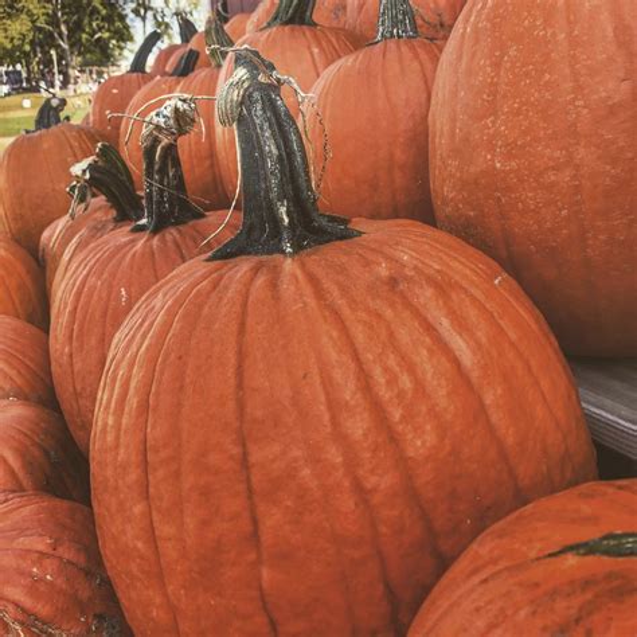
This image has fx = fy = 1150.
Q: in the picture how much farther away the pumpkin seen at (122, 272) is than the thick green stem seen at (270, 168)
(in centimetres)
A: 20cm.
Q: in the picture how much farther away the spot at pixel (188, 218) is than the spot at pixel (249, 289)
(in centimetres)
A: 28cm.
Q: Quick one: depth of the spot at pixel (179, 339)? (in centimetres)
A: 64cm.
Q: please estimate depth for the spot at pixel (558, 46)
(in centimetres)
A: 70cm.
Q: Let me check the distance from the pumpkin seen at (122, 272) to the spot at pixel (179, 339). (in centimetres)
A: 24cm.
